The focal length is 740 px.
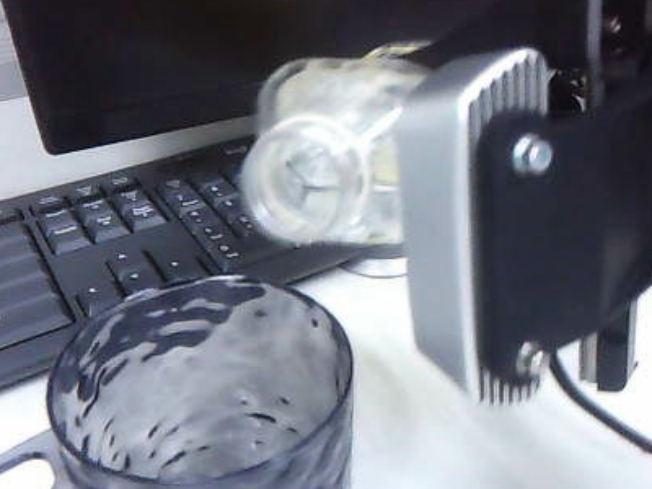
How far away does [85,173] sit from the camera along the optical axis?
429 millimetres

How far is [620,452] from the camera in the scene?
279mm

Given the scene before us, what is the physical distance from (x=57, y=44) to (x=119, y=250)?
0.098 meters

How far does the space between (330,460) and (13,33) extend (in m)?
0.212

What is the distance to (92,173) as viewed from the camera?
0.430m

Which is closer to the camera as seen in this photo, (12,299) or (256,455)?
(256,455)

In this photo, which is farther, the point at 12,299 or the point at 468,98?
the point at 12,299

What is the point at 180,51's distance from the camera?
322 mm

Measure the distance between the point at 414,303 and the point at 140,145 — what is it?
0.312 metres

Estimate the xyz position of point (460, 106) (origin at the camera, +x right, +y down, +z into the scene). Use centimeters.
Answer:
(2.4, -2.5, 13.4)

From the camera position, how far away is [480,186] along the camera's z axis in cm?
13.9

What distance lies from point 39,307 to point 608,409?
0.246 m

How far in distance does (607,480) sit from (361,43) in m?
0.220

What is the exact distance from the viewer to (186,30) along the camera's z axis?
318mm

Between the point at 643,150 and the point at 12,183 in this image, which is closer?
the point at 643,150

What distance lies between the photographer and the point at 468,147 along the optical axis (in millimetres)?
136

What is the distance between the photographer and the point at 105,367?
0.213m

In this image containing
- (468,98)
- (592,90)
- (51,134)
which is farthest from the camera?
(51,134)

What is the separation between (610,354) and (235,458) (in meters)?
0.131

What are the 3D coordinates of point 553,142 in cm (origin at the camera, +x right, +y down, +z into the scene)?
(4.3, -1.9, 13.8)

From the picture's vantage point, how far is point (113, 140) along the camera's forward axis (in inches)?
13.13

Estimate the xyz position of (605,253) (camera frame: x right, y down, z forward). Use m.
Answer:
(0.059, 0.002, 0.154)

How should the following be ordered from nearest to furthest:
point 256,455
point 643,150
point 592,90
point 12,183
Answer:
point 643,150
point 592,90
point 256,455
point 12,183
